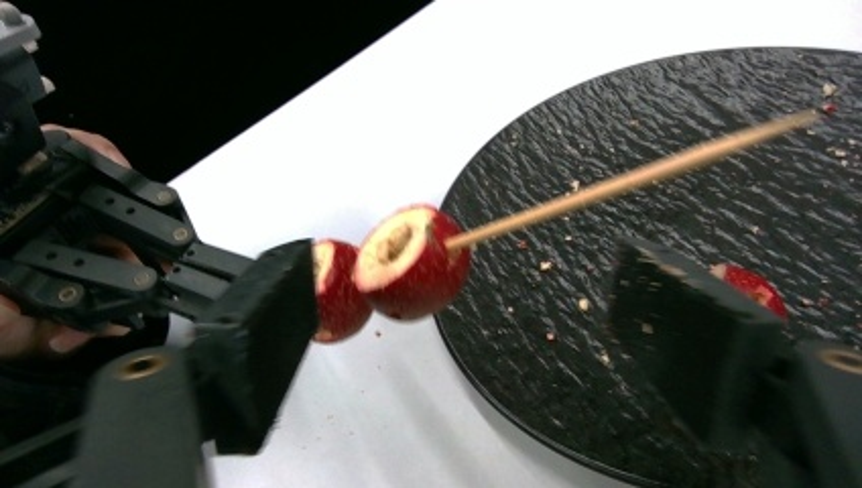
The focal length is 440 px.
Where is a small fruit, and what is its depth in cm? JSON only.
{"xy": [411, 273], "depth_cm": 11.2}
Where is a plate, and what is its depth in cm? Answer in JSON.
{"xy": [761, 212], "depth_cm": 16.8}
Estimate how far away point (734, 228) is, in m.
0.168
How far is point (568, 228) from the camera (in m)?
0.201
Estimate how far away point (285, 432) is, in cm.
20.5
